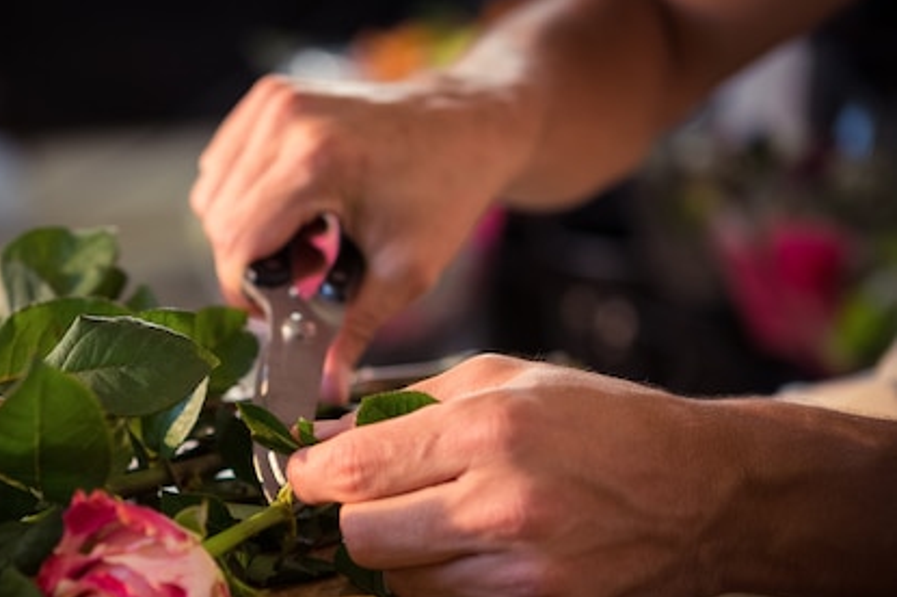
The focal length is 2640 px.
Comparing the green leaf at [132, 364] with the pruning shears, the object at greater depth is the pruning shears.
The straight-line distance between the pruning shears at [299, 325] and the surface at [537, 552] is 0.200 m.
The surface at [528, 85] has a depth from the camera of 1.255 m.
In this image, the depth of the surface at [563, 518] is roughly 0.882 m.
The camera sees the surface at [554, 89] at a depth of 1.278 m.
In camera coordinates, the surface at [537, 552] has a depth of 0.880 m.
